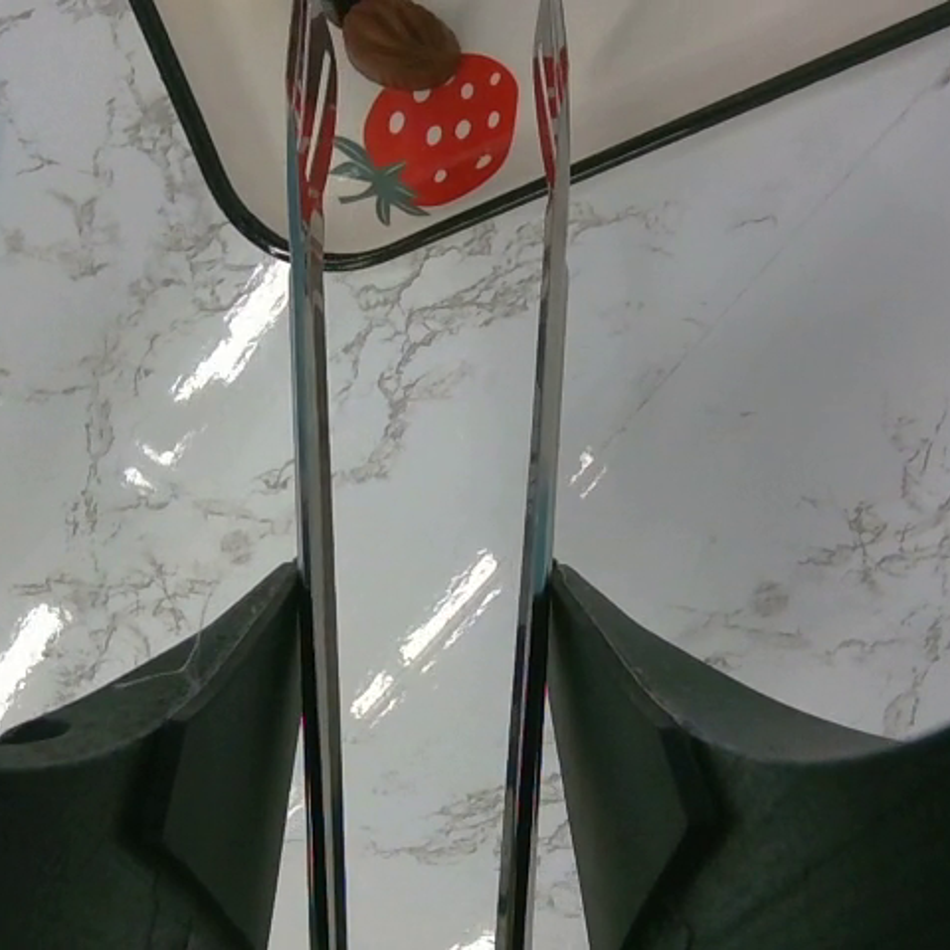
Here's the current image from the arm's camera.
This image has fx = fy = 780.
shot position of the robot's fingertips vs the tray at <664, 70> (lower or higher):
Lower
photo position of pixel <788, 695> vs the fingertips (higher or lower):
Lower
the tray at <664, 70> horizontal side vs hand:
Right
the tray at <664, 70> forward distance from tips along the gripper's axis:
16.5 centimeters
